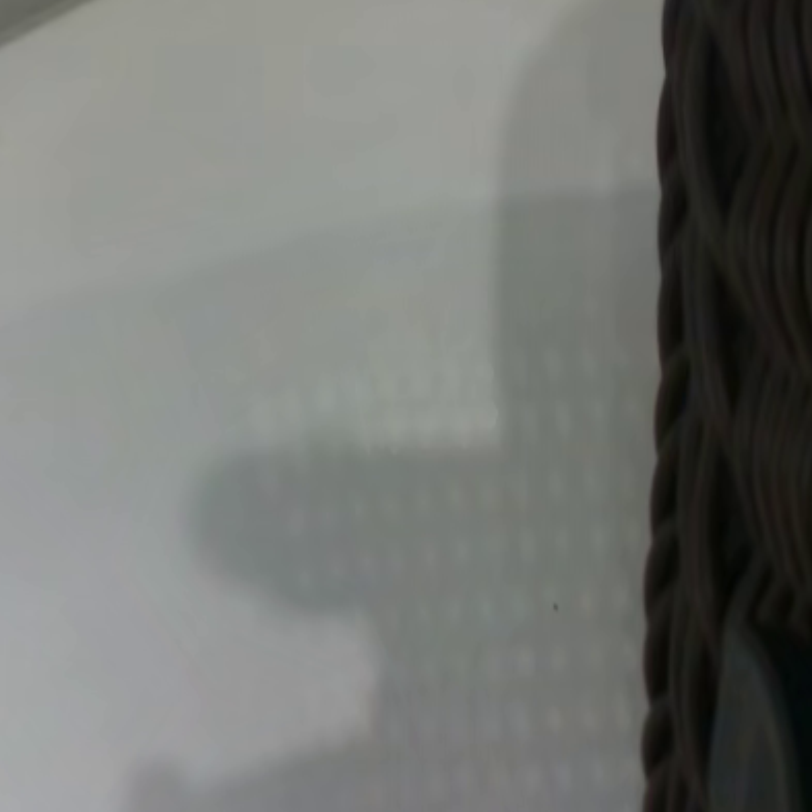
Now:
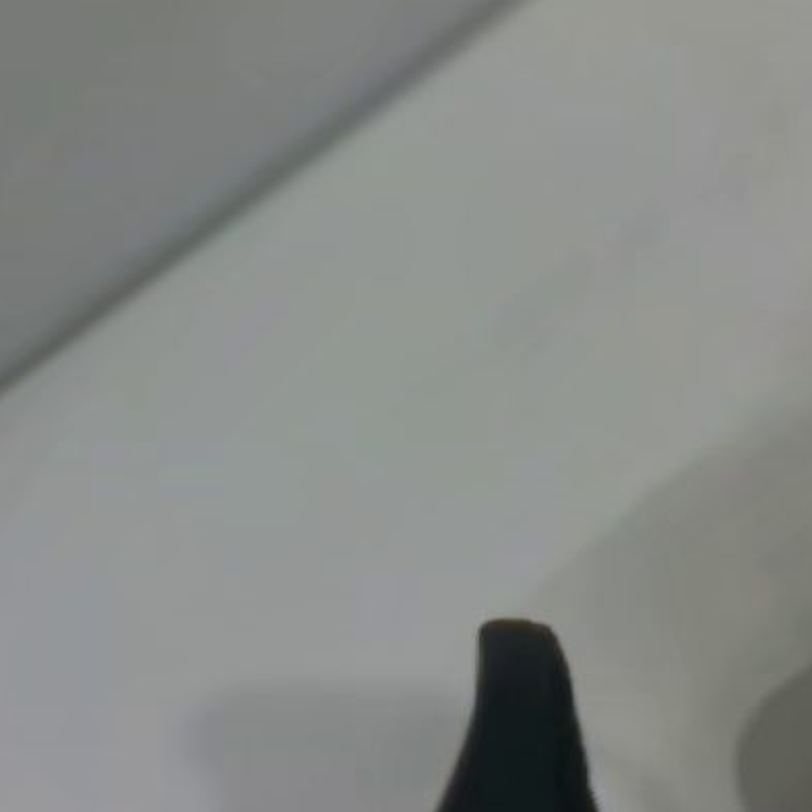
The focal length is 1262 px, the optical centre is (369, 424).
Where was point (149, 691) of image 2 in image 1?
[11, 733]
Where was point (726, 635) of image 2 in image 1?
out of view
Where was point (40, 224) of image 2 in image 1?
out of view
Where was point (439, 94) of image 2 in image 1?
out of view
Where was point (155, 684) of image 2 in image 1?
[25, 724]
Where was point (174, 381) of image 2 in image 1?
[163, 142]
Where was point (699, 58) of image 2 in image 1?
out of view
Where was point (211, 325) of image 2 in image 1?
[254, 45]
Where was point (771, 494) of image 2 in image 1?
out of view
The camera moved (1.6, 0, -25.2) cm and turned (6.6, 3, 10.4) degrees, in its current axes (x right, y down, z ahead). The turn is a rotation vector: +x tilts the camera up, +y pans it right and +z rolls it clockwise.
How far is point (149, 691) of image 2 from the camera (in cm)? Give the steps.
In image 1: (11, 733)
Lens distortion: small
With the camera's turn undone = (11, 733) rotated by (-6.6, -3, -10.4) degrees = (2, 968)
Disparity in y = 968 - 691 = 277 px
Pixels from centre = 968 - 424 = 544 px
Depth = (focal length * move down - pixels from centre * move ahead) / disparity = (1262 * 0 - 544 * (-25.2)) / 277 = (0 - (-13708.8)) / 277 = 13708.8 / 277 = 49.5 cm
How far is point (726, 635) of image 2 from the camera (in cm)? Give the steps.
In image 1: out of view, so can't triangulate
Estimated depth ~ 48.9 cm
